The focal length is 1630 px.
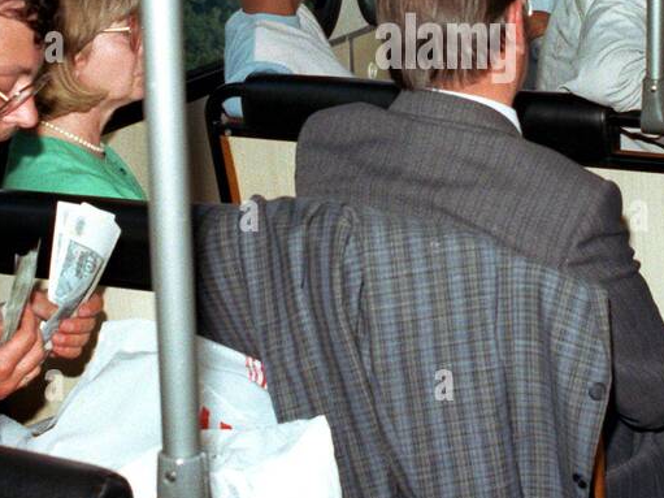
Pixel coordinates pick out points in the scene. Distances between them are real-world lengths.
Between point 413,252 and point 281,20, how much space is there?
2086 mm

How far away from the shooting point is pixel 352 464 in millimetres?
2218

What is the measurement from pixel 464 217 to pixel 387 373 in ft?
0.81

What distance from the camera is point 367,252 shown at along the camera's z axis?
211cm

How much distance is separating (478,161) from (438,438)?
0.38m

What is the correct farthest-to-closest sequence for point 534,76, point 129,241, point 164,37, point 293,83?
point 534,76
point 293,83
point 129,241
point 164,37

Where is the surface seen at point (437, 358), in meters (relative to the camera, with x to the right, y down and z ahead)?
(0.13, 0.14, 2.10)

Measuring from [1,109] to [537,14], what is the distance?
3365 millimetres

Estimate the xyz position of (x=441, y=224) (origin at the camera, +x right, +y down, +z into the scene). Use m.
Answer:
(0.14, -0.03, 2.10)

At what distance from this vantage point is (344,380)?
2173mm

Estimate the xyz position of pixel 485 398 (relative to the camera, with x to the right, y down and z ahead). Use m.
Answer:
(0.20, 0.19, 2.11)

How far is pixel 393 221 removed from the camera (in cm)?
209

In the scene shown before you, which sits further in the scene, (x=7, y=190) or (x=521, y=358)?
(x=7, y=190)

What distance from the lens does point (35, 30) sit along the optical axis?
7.50 ft

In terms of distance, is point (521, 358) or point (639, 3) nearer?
point (521, 358)

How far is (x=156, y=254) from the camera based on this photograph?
1.48 meters

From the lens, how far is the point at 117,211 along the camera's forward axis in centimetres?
249

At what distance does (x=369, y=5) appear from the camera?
5753mm

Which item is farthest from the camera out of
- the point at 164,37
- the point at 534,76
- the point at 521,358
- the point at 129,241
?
the point at 534,76

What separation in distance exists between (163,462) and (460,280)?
0.65m

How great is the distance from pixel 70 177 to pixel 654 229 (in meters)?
1.06

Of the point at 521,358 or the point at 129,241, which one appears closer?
the point at 521,358

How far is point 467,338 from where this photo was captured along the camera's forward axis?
2.08 meters
